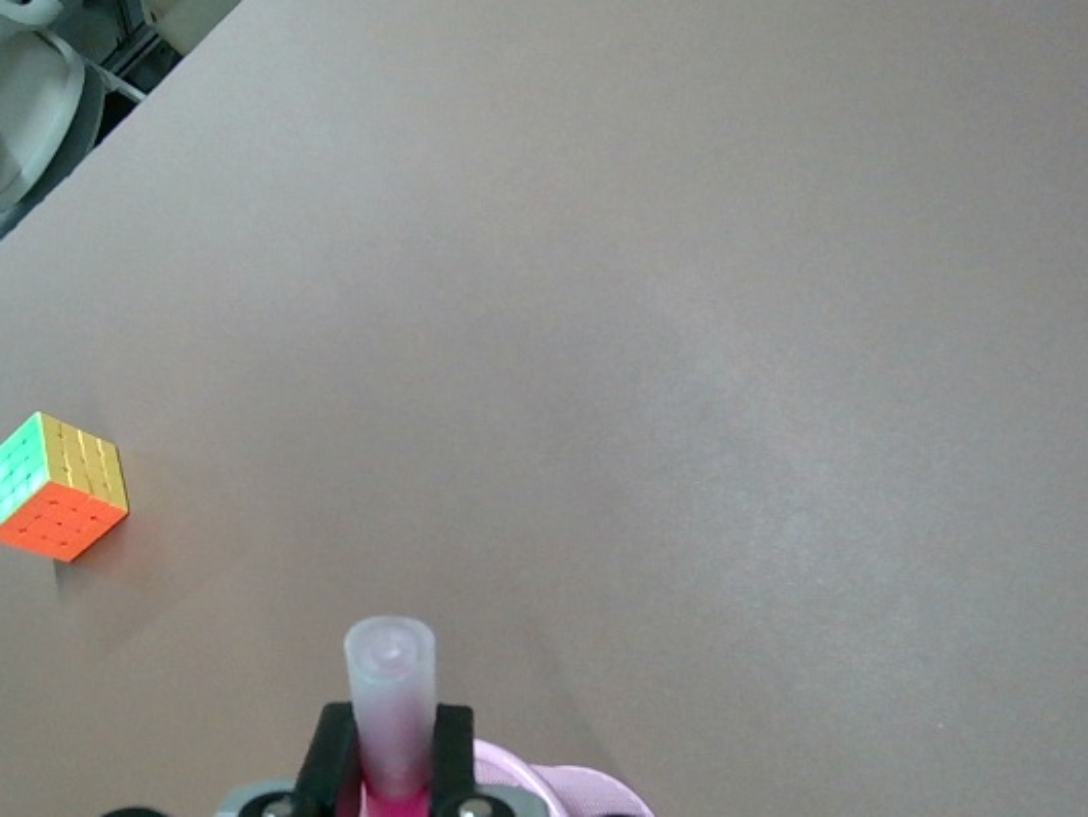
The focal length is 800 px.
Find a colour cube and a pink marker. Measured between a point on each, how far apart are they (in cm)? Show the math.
Colour cube: pixel (54, 486), depth: about 46.5 cm
Pink marker: pixel (387, 649), depth: about 14.7 cm
Gap across the image: about 22.0 cm
Depth gap = 46.5 - 14.7 = 31.8 cm
Total distance = sqrt(gap across the image^2 + depth gap^2) = sqrt(22.0^2 + 31.8^2) = 38.7 cm
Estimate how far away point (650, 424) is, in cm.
34.4
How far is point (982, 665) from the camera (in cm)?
25.5
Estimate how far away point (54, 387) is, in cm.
60.5
